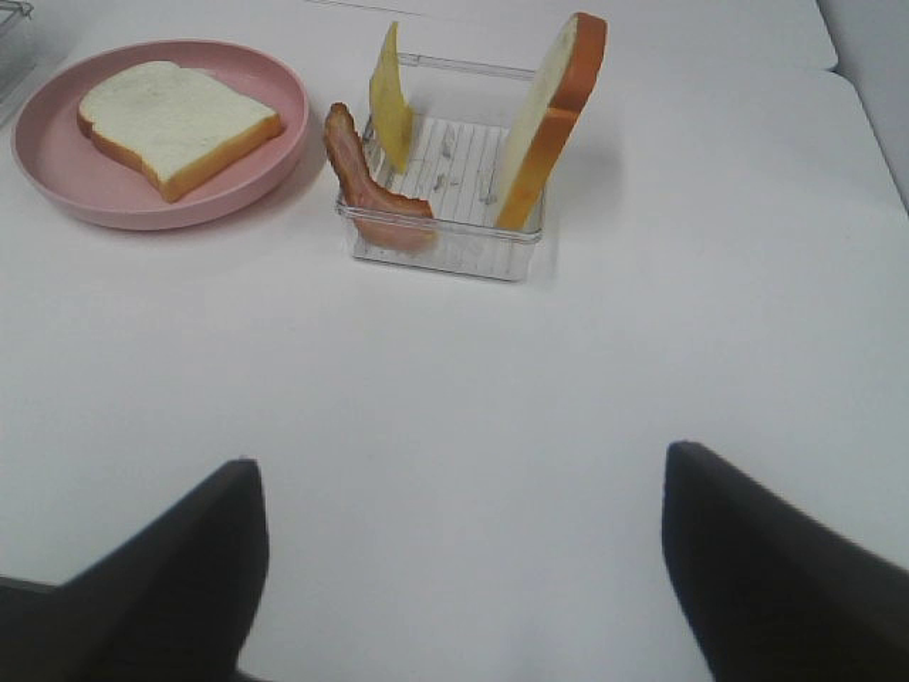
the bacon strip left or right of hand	left
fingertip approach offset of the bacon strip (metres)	0.351
